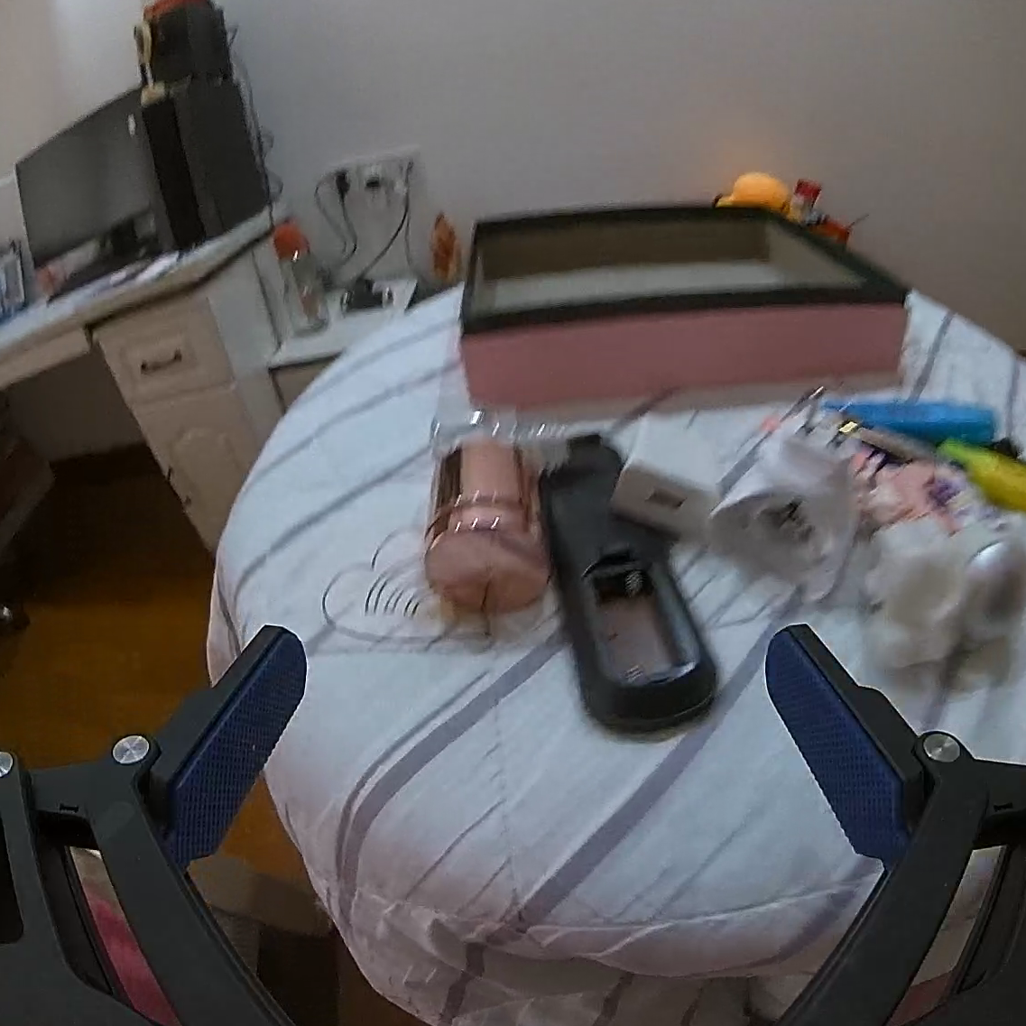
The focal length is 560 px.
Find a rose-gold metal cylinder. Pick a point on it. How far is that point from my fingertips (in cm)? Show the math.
Where the fingertips would meet: at (529, 614), depth ≈ 13.1 cm
Rose-gold metal cylinder: at (486, 561), depth ≈ 18.8 cm
Ahead = object depth - fingertip depth = 18.8 - 13.1 = 5.7 cm
Right of the fingertips ≈ -1.5 cm
Down from the fingertips ≈ -0.3 cm
Straight-line distance = sqrt(ahead^2 + right^2 + down^2) = sqrt(5.7^2 + (-1.5)^2 + (-0.3)^2) = 5.9 cm
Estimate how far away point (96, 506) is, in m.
1.525
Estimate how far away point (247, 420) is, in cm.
103.2
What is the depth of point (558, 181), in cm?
127.7
